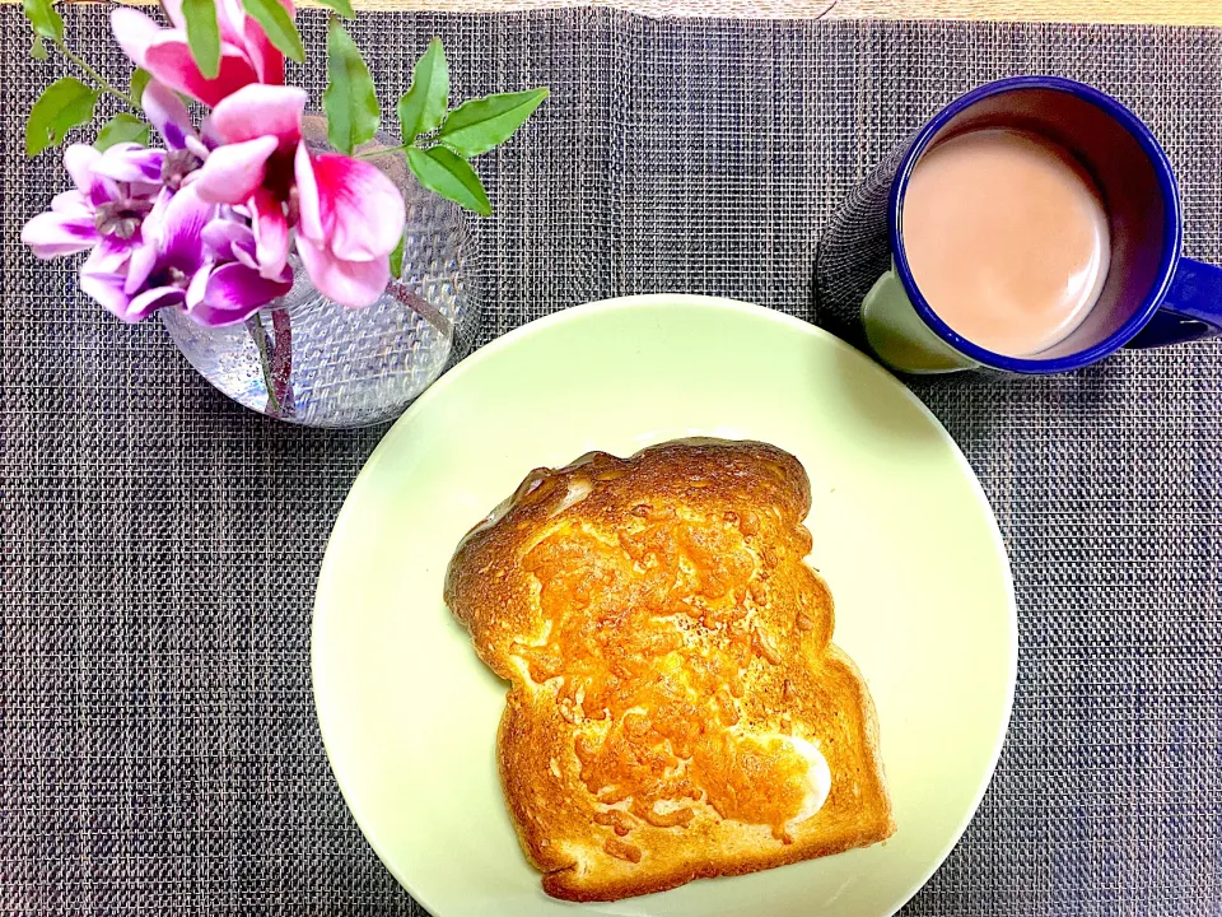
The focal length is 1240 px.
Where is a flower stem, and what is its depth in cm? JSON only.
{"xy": [281, 358], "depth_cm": 35.9}
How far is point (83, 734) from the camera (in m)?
0.449
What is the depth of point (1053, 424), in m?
0.453
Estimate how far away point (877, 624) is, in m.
0.431
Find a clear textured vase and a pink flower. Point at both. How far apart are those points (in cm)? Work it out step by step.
Clear textured vase: pixel (353, 341), depth ≈ 37.5 cm
Pink flower: pixel (304, 192), depth ≈ 25.6 cm
Gap across the image ≈ 2.5 cm
Depth gap = 37.5 − 25.6 = 11.9 cm
Total distance = √(gap across the image² + depth gap²) = √(2.5² + 11.9²) = 12.2 cm
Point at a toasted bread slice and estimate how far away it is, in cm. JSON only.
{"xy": [667, 673], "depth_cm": 39.4}
